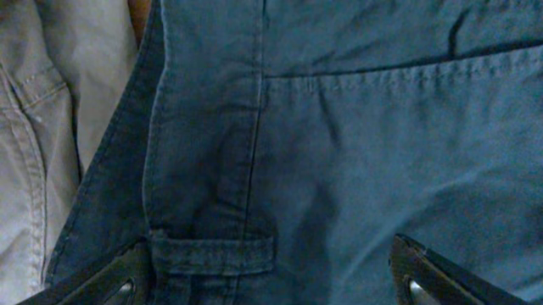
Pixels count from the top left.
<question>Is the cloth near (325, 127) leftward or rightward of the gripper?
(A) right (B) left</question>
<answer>(A)</answer>
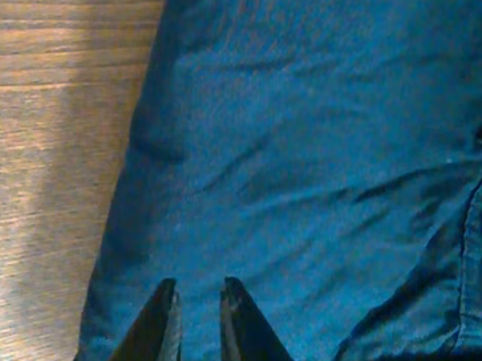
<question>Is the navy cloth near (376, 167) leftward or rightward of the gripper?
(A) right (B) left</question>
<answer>(A)</answer>
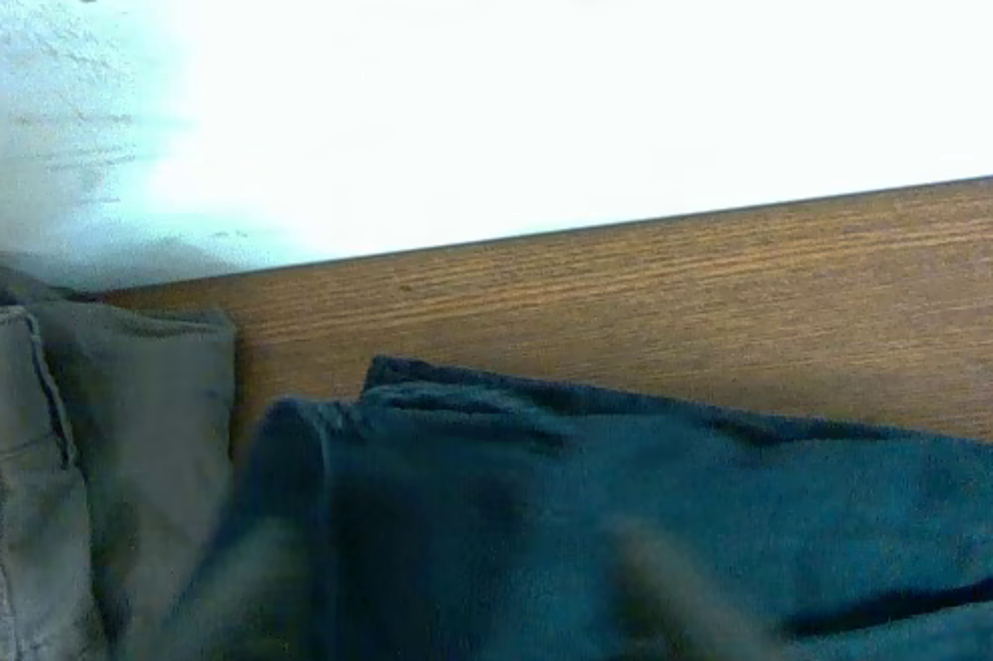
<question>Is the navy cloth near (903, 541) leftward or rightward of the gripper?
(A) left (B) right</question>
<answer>(B)</answer>
